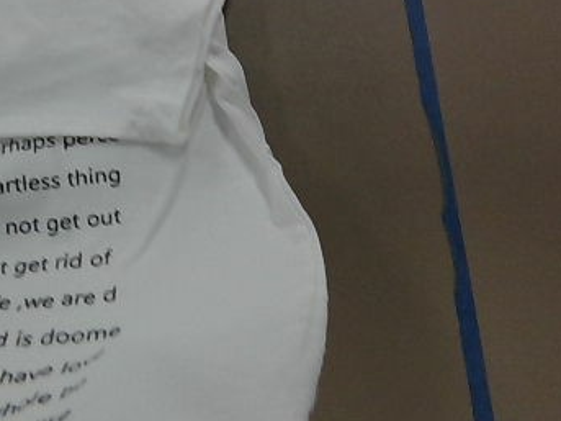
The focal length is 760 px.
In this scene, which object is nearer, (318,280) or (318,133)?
(318,280)

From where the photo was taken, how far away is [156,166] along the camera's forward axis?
15.84 inches

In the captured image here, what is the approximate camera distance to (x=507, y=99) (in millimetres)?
429

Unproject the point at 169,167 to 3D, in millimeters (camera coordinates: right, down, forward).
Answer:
(-60, -23, 403)

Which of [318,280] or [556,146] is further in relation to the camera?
[556,146]

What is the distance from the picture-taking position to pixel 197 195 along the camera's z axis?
0.397 m

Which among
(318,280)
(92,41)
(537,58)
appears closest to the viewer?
(318,280)

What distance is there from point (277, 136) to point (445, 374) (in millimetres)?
152

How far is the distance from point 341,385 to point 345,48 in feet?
0.603

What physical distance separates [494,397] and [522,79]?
17.2cm

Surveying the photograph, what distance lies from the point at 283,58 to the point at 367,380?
7.08 inches

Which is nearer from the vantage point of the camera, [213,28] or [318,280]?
[318,280]

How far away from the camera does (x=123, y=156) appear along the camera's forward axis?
15.79 inches

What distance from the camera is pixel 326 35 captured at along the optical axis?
0.429 m

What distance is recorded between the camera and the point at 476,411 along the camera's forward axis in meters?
0.404

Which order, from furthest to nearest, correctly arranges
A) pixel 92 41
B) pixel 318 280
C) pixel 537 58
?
1. pixel 537 58
2. pixel 92 41
3. pixel 318 280

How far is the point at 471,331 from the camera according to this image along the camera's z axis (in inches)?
16.13

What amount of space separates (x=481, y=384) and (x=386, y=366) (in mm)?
49

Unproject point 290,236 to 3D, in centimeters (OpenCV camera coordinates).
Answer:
(0.4, 1.2, 35.8)

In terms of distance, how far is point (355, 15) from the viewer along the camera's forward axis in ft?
1.416

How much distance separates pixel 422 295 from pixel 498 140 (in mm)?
95

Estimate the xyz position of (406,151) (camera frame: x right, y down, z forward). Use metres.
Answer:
(0.069, -0.033, 0.422)

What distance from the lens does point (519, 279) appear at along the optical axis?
1.363ft
